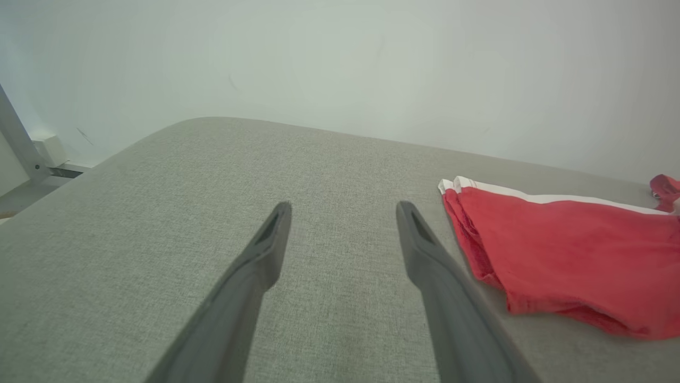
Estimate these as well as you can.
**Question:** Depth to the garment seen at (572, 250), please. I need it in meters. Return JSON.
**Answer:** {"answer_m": 0.220}

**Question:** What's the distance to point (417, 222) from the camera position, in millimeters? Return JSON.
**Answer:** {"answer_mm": 95}

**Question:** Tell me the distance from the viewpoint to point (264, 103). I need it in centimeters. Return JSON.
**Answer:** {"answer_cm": 59.3}

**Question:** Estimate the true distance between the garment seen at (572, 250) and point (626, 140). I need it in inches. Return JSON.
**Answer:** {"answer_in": 23.0}

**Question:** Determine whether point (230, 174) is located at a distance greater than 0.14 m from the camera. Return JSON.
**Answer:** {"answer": true}

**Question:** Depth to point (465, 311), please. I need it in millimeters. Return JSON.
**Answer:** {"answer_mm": 63}

